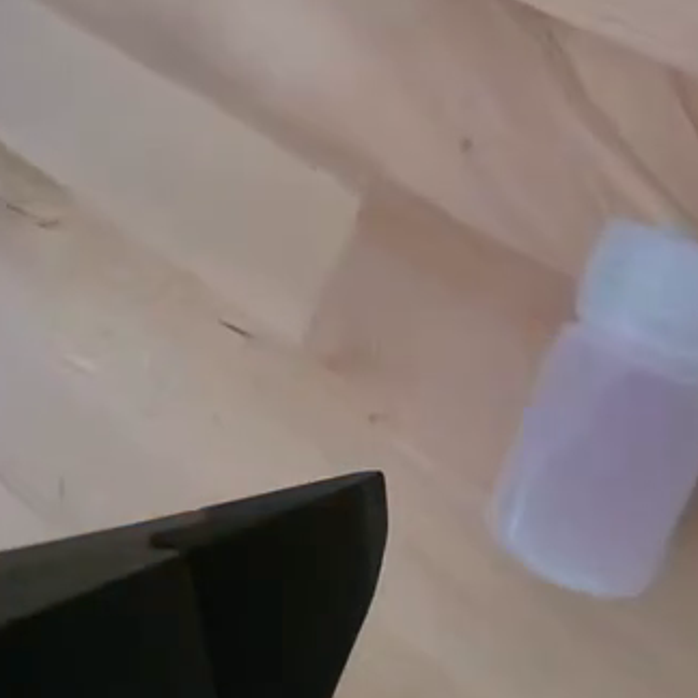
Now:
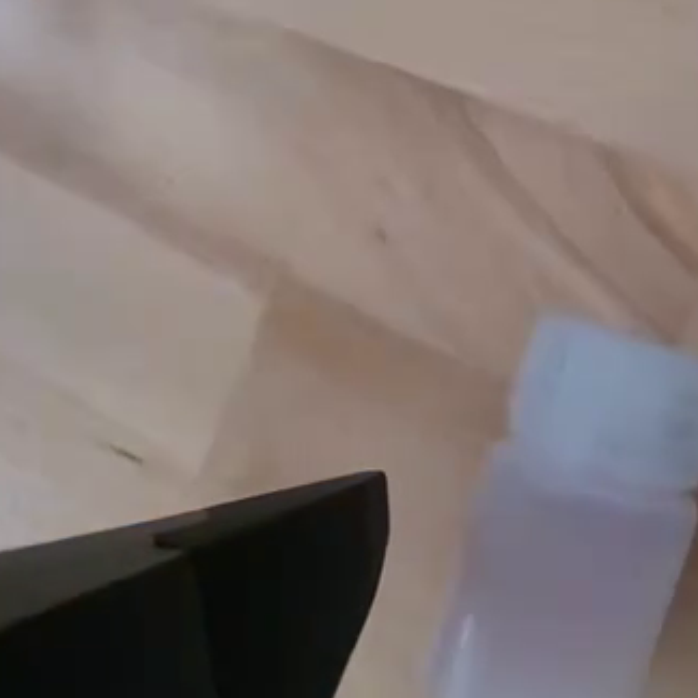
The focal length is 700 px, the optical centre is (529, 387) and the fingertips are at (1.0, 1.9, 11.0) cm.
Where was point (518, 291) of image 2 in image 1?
[586, 198]
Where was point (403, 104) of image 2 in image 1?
[496, 24]
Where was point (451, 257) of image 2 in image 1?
[529, 165]
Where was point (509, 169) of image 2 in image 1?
[586, 86]
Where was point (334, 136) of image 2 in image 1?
[430, 52]
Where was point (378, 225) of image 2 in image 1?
[464, 135]
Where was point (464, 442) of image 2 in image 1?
[533, 327]
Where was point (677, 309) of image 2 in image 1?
out of view
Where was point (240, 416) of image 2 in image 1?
[336, 301]
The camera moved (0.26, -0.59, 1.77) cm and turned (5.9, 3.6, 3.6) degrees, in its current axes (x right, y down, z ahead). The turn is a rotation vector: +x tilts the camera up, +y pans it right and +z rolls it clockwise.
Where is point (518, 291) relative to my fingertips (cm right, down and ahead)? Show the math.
Same point in image 1: (586, 198)
Lens distortion: small
With the camera's turn undone = (586, 198) rotated by (-5.9, -3.6, -3.6) degrees = (532, 272)
Disparity in y = 272 - 291 = -19 px
Pixels from centre = 272 - 387 = -115 px
Depth = (focal length * move down - pixels from centre * move ahead) / disparity = (700 * (-0.59) - (-115) * 1.77) / (-19) = (-413 - (-203.55)) / (-19) = -209.45 / (-19) = 11.0 cm
Right of the camera = (x - centre x) * depth / focal length = (518 - 529) * 11.0 / 700 = -0.2 cm
Down from the camera = (y - centre y) * depth / focal length = (291 - 387) * 11.0 / 700 = -1.5 cm
Offset = (right, down, depth) - fingertips = (-0.2, -1.5, 11.0) - (1.0, 1.9, 11.0) = (-1.2, -3.4, 0.0) cm
Between the fingers? no
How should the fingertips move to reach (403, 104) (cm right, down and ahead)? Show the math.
Same point in image 1: (496, 24)
Lens distortion: small
With the camera's turn undone = (496, 24) rotated by (-5.9, -3.6, -3.6) degrees = (435, 113)
Disparity in x = 435 - 403 = 32 px
Pixels from centre = 435 - 529 = -94 px
Depth = (focal length * move right - pixels from centre * move ahead) / disparity = (700 * 0.26 - (-94) * 1.77) / 32 = (182 - (-166.38)) / 32 = 348.38 / 32 = 10.9 cm
Right of the camera = (x - centre x) * depth / focal length = (403 - 529) * 10.9 / 700 = -2.0 cm
Down from the camera = (y - centre y) * depth / focal length = (104 - 387) * 10.9 / 700 = -4.4 cm
Offset = (right, down, depth) - fingertips = (-2.0, -4.4, 10.9) - (1.0, 1.9, 11.0) = (-3.0, -6.3, -0.1) cm
Between the fingers? no
